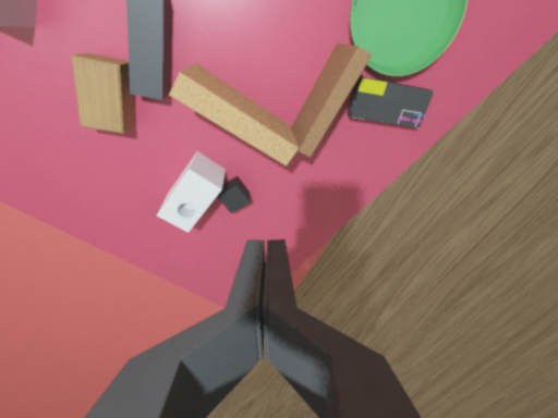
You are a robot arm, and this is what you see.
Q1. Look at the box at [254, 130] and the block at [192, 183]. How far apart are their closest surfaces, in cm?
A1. 5.6

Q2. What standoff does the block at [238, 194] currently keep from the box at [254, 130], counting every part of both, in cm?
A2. 5.8

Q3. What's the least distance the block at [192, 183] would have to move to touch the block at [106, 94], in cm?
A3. 6.1

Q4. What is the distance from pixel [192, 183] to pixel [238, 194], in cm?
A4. 5.2

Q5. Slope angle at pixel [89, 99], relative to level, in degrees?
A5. 0

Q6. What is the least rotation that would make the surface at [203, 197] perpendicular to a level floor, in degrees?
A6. 90

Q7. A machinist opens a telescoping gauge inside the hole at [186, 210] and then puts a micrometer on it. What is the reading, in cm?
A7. 1.7

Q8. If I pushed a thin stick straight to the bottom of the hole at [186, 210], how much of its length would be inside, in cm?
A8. 1.7

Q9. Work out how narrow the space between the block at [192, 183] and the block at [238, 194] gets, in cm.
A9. 0.6

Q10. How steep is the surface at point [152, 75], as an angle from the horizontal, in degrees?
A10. 0

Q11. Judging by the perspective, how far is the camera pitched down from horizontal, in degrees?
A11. 59

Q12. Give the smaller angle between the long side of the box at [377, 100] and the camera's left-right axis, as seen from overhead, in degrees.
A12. 10

